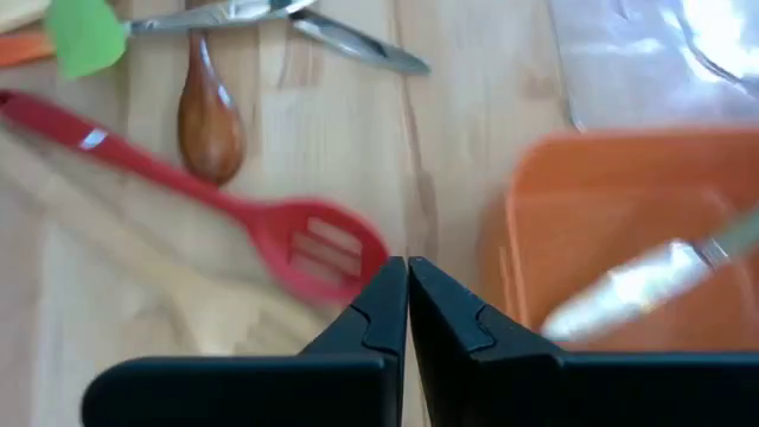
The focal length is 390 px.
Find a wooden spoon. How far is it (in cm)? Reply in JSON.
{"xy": [211, 138], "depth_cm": 24.0}
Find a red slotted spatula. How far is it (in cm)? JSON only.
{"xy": [323, 249], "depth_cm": 23.9}
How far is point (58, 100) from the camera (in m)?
0.249
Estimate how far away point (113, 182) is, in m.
0.241
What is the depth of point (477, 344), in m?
0.061
